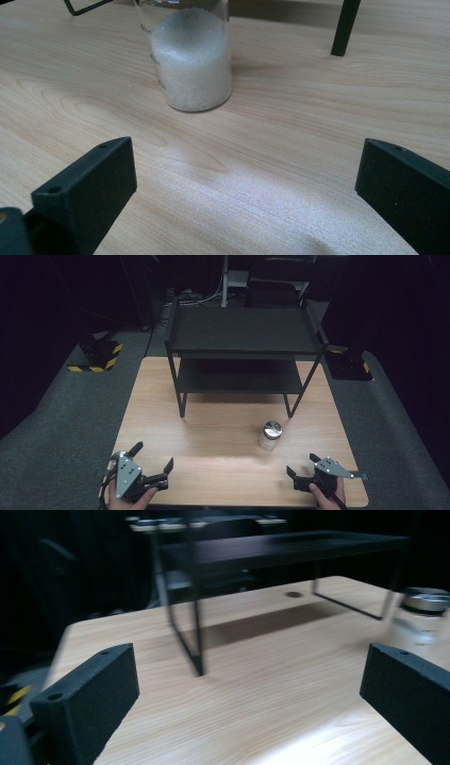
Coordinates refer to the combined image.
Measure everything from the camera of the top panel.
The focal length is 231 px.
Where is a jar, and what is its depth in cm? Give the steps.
Location: (191, 59)
Endpoints: (153, 57), (228, 53)
Size in pixels = sqrt((228 - 153)**2 + (57 - 53)**2) = 75 px
Real size ~ 6.7 cm
Distance from the camera = focal length * real size / size in pixels = 231 * 6.7 / 75 = 20.6 cm
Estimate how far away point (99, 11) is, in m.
0.462
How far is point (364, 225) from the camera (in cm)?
14.5
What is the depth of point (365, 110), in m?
0.215
